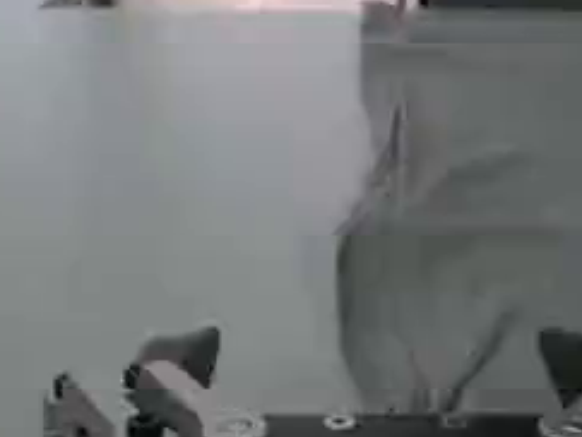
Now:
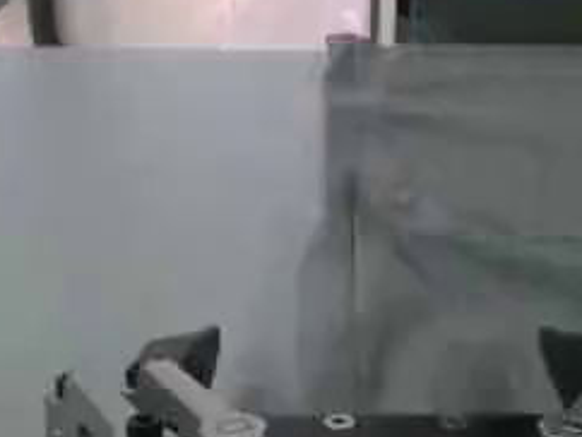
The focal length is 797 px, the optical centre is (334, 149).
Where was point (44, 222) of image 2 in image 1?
[173, 108]
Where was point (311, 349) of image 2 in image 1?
[351, 168]
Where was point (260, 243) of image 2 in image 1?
[317, 120]
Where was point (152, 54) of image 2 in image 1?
[228, 13]
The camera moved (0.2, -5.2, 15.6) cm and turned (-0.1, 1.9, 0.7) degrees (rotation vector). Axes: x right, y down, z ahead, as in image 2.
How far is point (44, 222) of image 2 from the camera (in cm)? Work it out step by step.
Same point in image 1: (173, 108)
Lens distortion: small
Corrected for the turn = (173, 108) rotated by (0.1, -1.9, -0.7) degrees = (145, 108)
Parallax in y = 108 − 222 = -114 px
Pixels from centre = 108 − 149 = -41 px
Depth = (focal length × move down − pixels from centre × move ahead) ÷ parallax = (797 × (-5.2) − (-41) × 15.6) ÷ (-114) = (-4144.4 − (-639.6)) ÷ (-114) = -3504.8 ÷ (-114) = 30.7 cm
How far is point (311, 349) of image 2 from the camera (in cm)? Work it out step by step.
Same point in image 1: (351, 168)
Lens distortion: small
Corrected for the turn = (351, 168) rotated by (0.1, -1.9, -0.7) degrees = (325, 167)
Parallax in y = 167 − 349 = -182 px
Pixels from centre = 167 − 149 = 18 px
Depth = (focal length × move down − pixels from centre × move ahead) ÷ parallax = (797 × (-5.2) − 18 × 15.6) ÷ (-182) = (-4144.4 − 280.8) ÷ (-182) = -4425.2 ÷ (-182) = 24.3 cm
